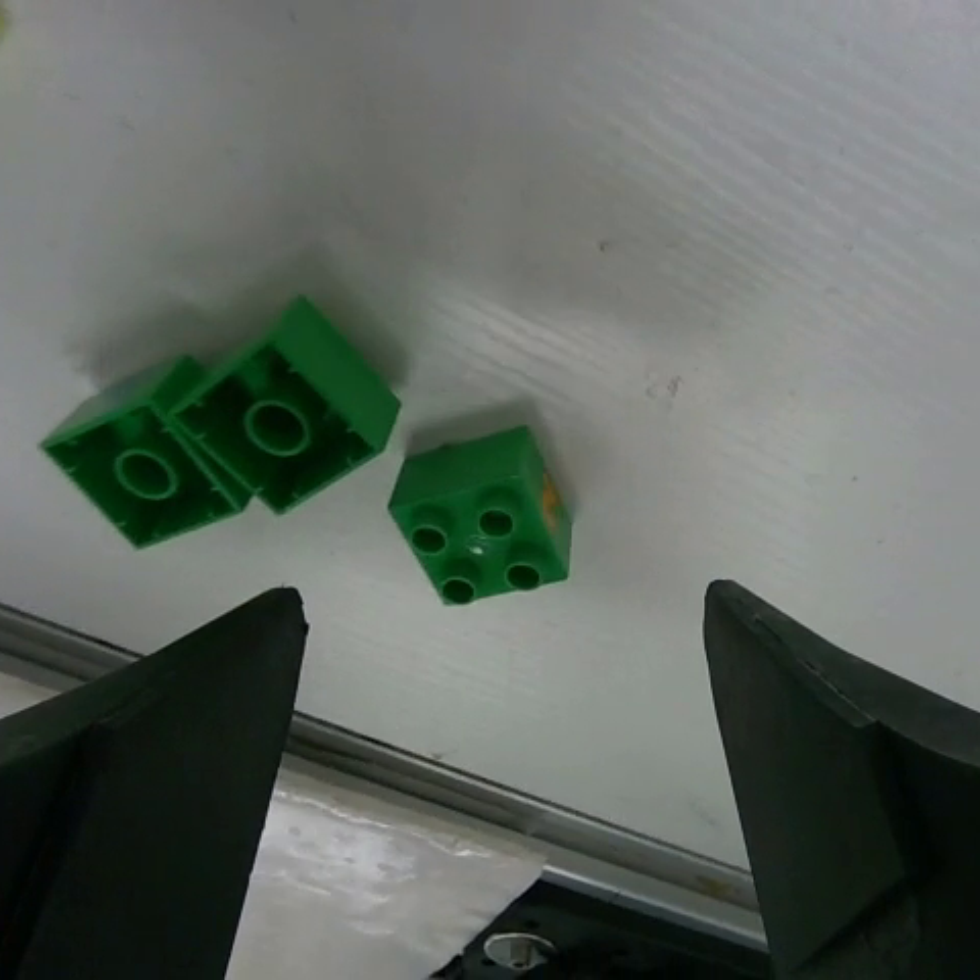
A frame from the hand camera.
The green legos near (x=478, y=519) is at a depth of 17 cm.
